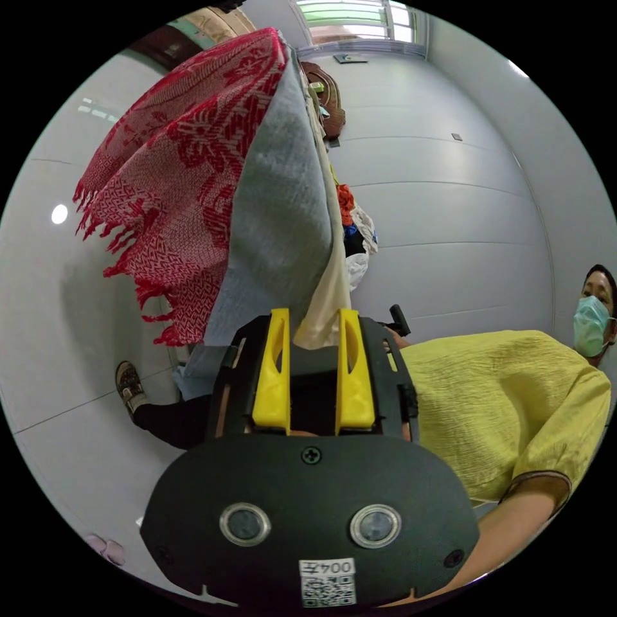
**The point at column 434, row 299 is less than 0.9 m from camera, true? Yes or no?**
No.

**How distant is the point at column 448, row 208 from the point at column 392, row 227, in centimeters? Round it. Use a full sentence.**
The vector from the point at column 392, row 227 to the point at column 448, row 208 has a length of 62 cm.

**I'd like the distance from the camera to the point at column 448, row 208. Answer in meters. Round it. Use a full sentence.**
The estimated depth of the point at column 448, row 208 from the camera is 1.19 m.

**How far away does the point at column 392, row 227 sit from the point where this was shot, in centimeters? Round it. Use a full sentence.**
In this image, the depth of the point at column 392, row 227 is roughly 134 cm.

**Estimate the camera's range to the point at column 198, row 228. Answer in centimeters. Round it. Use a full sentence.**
The depth of the point at column 198, row 228 is 14 cm.

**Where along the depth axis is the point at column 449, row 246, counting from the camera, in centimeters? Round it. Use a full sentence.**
The point at column 449, row 246 sits 124 cm from the camera.

